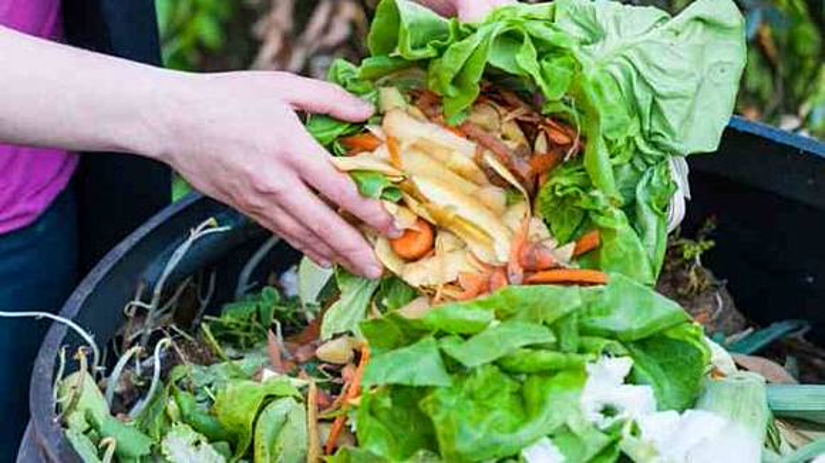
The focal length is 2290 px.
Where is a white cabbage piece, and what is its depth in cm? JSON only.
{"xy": [613, 393], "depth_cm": 138.4}
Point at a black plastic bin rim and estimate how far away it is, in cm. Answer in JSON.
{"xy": [91, 282], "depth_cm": 162.2}
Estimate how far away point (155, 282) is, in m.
1.705
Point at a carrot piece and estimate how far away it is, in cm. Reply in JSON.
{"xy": [347, 398], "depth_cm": 147.5}
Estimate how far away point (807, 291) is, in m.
1.794
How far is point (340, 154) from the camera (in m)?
1.504
